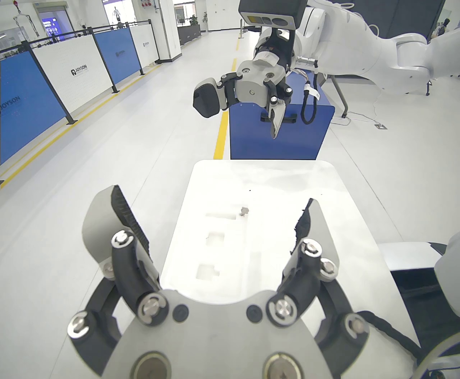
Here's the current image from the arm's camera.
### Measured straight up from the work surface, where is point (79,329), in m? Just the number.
0.384

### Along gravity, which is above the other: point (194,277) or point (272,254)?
point (194,277)

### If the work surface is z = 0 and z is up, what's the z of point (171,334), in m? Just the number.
0.390

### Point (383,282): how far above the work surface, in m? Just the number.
0.000

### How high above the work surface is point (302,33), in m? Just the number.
0.451

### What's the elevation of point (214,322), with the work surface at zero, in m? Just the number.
0.389

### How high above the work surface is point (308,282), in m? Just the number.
0.381

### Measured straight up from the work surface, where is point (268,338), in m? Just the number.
0.388

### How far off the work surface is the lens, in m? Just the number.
0.459

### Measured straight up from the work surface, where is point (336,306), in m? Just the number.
0.374

